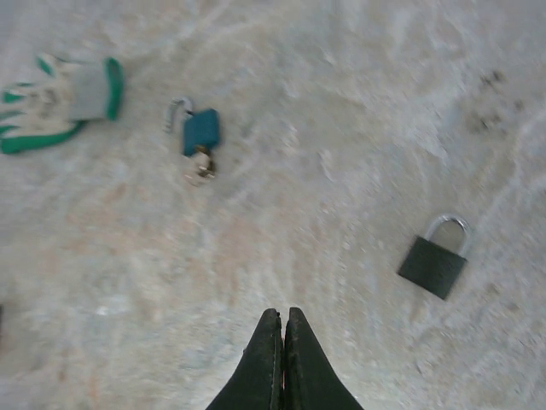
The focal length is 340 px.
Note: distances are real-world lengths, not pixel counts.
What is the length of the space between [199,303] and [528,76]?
286 mm

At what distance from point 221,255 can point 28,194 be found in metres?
0.29

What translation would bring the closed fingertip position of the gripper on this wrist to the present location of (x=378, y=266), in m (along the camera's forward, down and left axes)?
(0.130, 0.006, -0.067)

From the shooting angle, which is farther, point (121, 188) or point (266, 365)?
point (121, 188)

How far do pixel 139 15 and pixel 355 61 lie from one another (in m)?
0.28

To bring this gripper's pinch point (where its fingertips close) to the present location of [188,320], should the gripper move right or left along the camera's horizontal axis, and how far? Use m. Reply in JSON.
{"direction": "left", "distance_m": 0.073}

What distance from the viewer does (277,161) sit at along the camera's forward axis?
10.80 inches

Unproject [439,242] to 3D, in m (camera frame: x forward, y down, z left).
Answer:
(0.214, 0.024, -0.105)

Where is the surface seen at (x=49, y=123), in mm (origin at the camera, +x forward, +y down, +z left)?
(393, -98, 269)

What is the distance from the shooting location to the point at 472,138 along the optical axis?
0.22 meters

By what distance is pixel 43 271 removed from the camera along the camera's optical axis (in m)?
0.35

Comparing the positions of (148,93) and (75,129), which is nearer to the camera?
(148,93)

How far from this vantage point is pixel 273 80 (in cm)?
29.6

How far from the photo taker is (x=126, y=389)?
0.28 meters

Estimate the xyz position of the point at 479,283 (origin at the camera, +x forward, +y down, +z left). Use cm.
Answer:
(20.0, 4.7, -12.3)

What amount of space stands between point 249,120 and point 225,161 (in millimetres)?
42

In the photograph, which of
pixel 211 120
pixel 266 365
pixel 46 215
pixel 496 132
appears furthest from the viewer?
pixel 46 215

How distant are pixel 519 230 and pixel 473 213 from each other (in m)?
0.03

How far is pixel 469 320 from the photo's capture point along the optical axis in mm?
197

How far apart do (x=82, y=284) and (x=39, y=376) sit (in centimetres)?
9.5

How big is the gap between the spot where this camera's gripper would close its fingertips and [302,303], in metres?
0.15

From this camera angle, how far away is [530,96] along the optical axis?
0.21 metres

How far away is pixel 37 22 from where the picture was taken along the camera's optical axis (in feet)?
1.61

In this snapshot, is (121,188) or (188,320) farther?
(121,188)

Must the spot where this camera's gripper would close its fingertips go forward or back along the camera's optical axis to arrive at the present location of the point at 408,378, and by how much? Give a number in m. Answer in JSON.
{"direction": "forward", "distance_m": 0.108}

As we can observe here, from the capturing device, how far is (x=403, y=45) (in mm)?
256

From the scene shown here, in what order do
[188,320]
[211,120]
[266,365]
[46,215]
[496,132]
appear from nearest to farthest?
[266,365]
[496,132]
[188,320]
[211,120]
[46,215]
